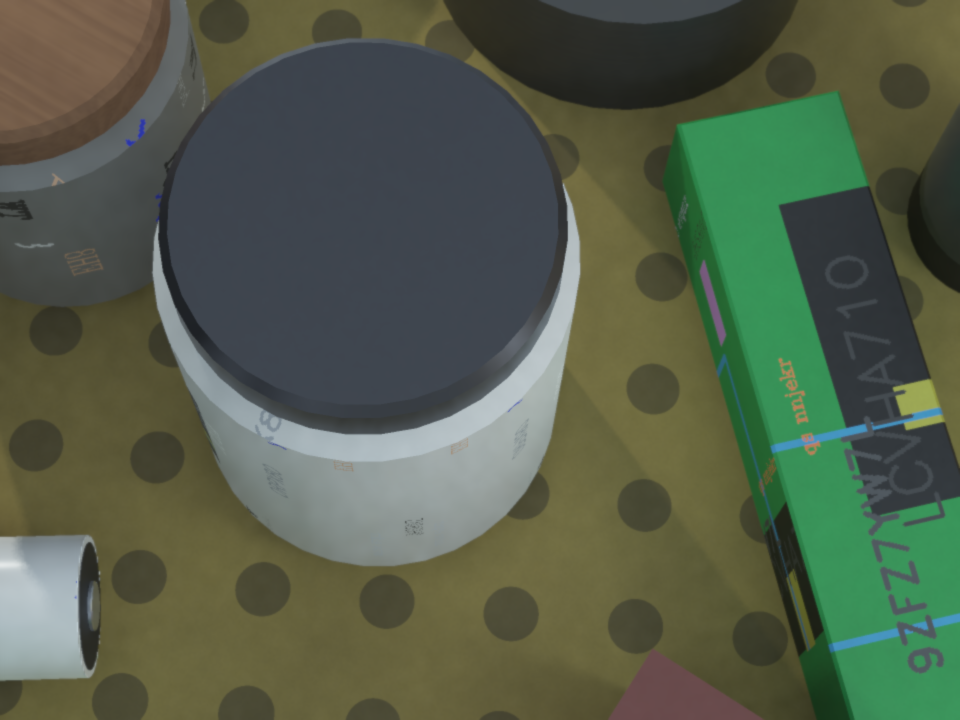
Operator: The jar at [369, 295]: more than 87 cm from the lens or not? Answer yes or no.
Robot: No.
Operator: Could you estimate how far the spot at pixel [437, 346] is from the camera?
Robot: It's 38.4 cm away.
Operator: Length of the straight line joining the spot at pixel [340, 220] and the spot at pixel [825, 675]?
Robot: They're about 16.1 cm apart.
